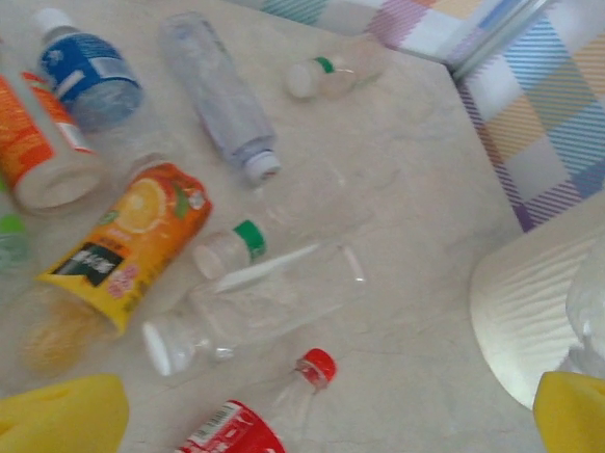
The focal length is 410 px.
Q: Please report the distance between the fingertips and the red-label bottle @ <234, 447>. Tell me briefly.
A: Measured at the fingertips, my distance to the red-label bottle @ <234, 447> is 19.2cm.
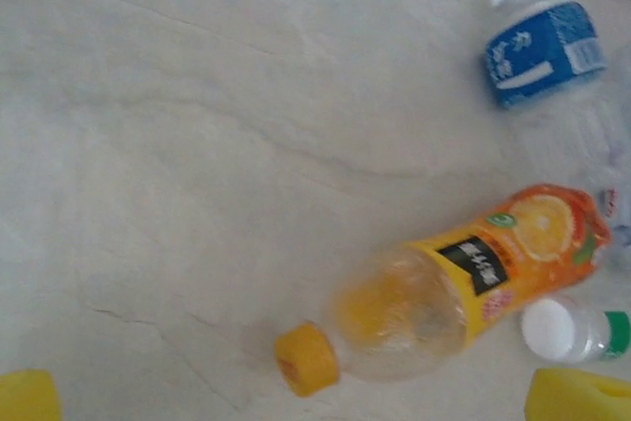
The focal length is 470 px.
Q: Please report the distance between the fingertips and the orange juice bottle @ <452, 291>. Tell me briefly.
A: Measured at the fingertips, my distance to the orange juice bottle @ <452, 291> is 15.0cm.
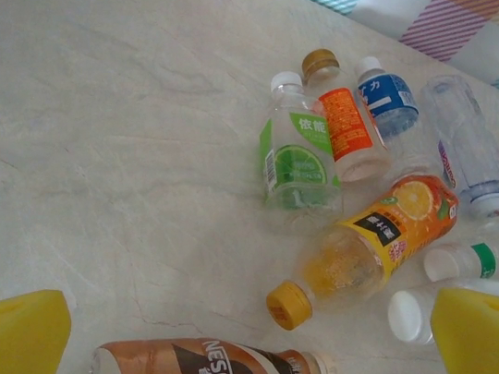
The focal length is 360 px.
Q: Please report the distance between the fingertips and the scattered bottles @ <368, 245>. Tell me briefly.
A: Measured at the fingertips, my distance to the scattered bottles @ <368, 245> is 20.5cm.
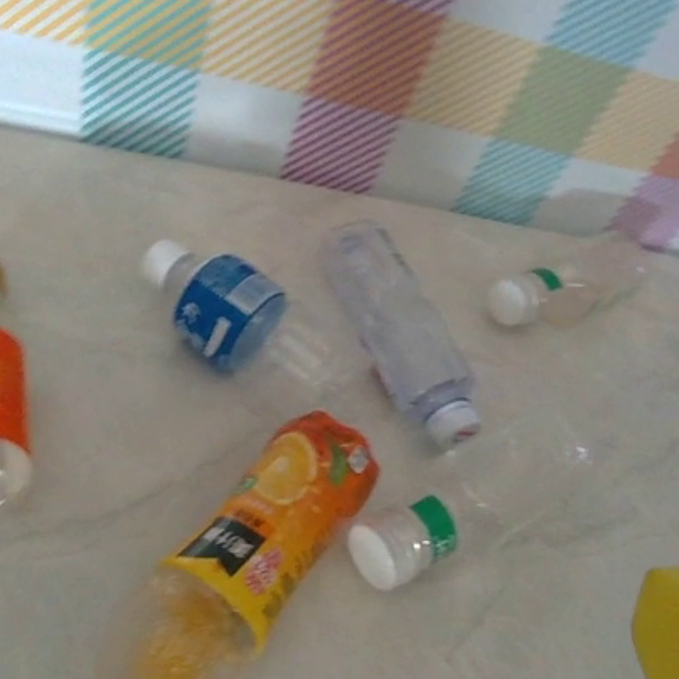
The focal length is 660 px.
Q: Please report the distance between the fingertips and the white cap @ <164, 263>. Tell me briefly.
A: Measured at the fingertips, my distance to the white cap @ <164, 263> is 35.7cm.
